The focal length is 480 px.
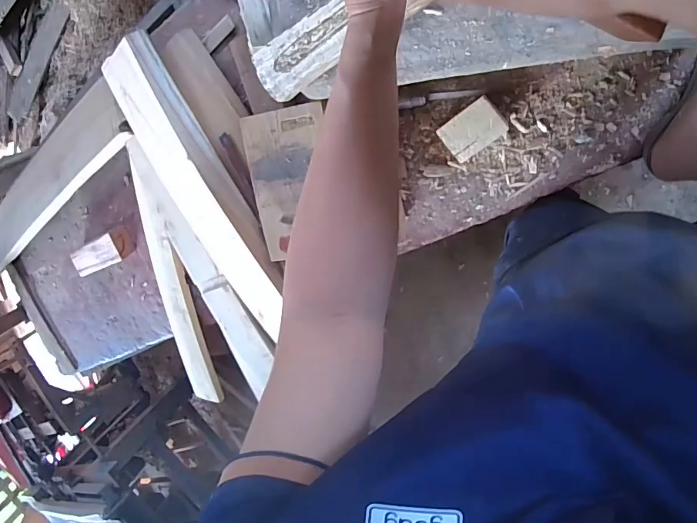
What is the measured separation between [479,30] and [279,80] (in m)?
0.204

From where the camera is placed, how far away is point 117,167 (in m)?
0.786

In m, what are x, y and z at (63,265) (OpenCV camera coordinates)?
(-0.686, 0.034, 0.987)

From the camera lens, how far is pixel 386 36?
0.261 m

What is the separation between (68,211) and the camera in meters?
0.907

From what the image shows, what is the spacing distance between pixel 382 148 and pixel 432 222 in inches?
14.01

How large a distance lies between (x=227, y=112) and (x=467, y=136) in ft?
1.066

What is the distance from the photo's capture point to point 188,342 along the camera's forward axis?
86.5 centimetres

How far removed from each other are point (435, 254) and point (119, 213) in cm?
83.9

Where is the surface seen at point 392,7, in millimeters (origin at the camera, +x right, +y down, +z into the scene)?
(22, -149, 251)

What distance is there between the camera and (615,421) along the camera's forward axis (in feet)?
0.543

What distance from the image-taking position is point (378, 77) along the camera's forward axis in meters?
0.274

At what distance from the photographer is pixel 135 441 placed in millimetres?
1582

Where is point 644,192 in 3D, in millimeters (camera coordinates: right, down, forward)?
(768, -165, 1055)

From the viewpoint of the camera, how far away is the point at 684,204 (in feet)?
3.329

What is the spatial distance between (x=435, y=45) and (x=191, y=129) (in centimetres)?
36.3

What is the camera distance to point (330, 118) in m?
0.286
